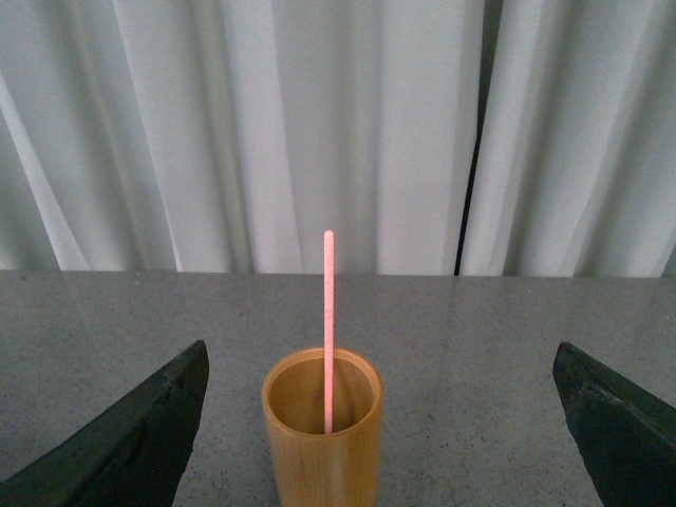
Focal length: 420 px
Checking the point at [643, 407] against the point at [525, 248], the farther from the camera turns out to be the point at [525, 248].
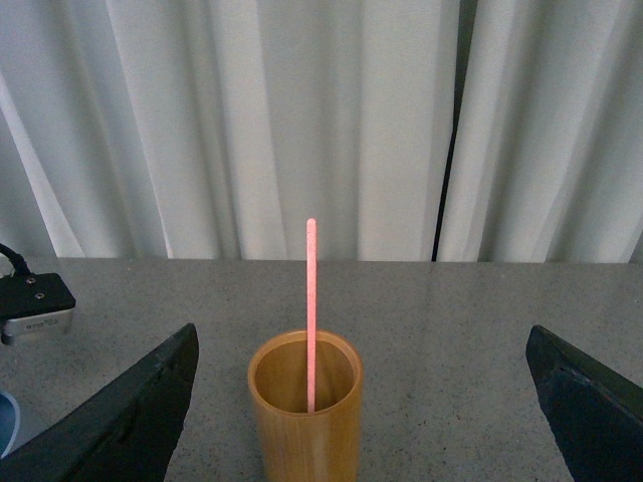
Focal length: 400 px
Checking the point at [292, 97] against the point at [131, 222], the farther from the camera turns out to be the point at [131, 222].
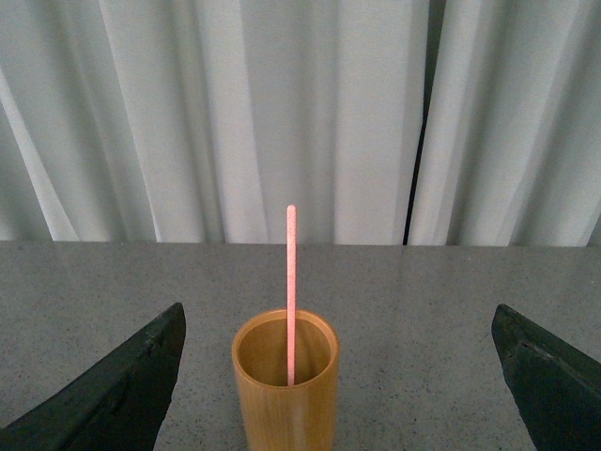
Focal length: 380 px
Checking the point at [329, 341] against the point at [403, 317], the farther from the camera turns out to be the point at [403, 317].
